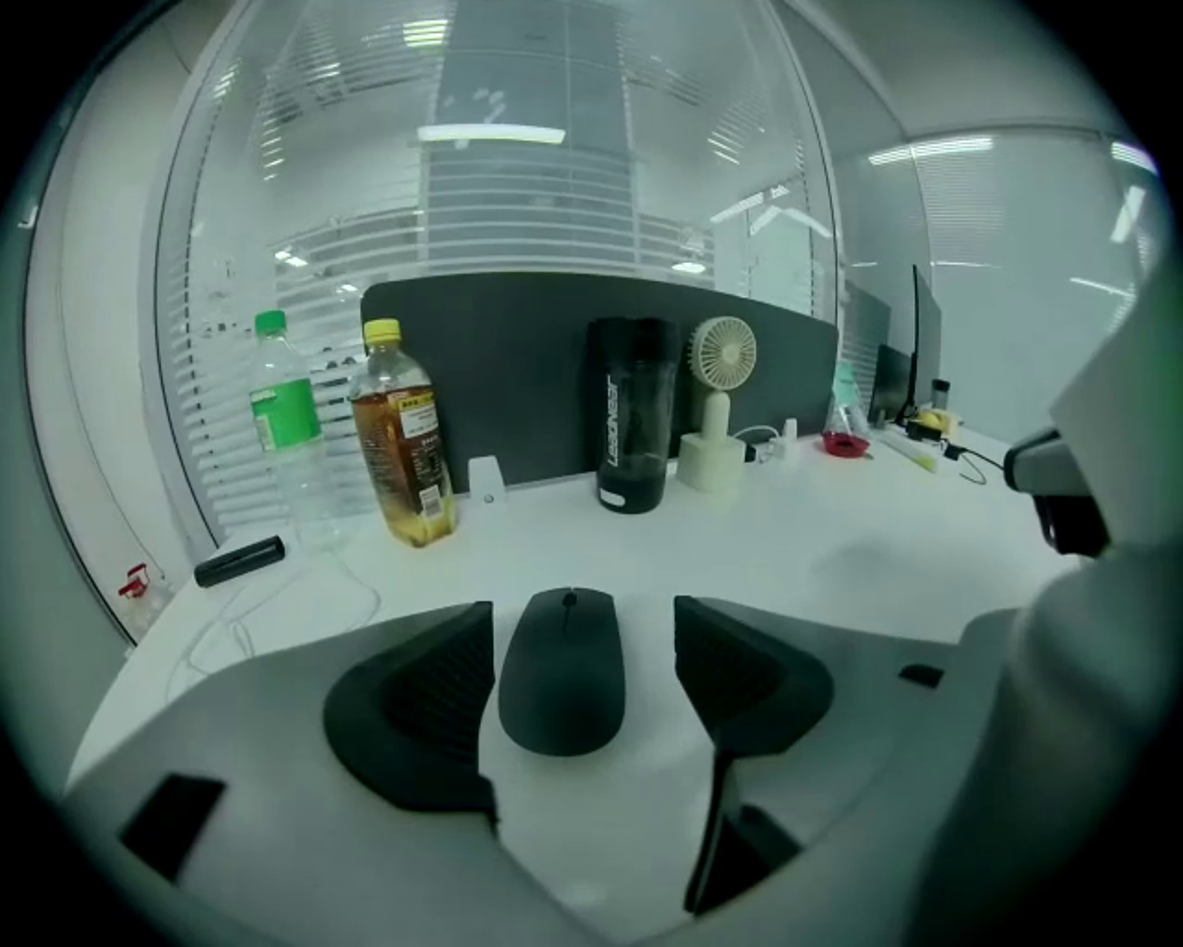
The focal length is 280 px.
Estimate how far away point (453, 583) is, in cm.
20.2
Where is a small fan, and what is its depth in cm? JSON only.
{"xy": [725, 343], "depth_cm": 29.4}
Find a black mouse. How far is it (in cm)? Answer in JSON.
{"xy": [561, 701], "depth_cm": 10.0}
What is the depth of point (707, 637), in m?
0.067
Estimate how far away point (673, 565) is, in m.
0.219
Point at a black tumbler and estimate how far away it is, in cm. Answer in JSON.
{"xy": [631, 354], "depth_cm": 22.7}
